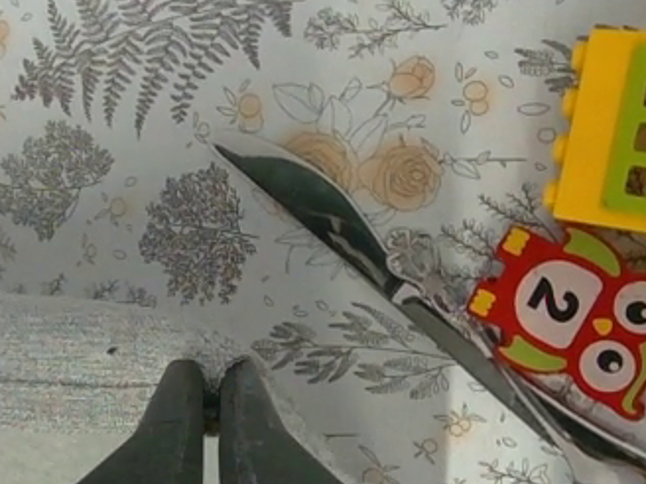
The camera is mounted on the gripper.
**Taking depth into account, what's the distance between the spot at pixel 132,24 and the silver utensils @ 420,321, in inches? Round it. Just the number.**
8

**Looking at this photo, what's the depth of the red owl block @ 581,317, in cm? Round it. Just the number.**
31

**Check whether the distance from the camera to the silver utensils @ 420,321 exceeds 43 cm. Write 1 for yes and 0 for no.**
0

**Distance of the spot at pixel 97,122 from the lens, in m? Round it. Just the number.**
0.40

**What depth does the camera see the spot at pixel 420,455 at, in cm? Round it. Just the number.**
34

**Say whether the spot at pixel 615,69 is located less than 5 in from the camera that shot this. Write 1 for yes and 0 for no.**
0

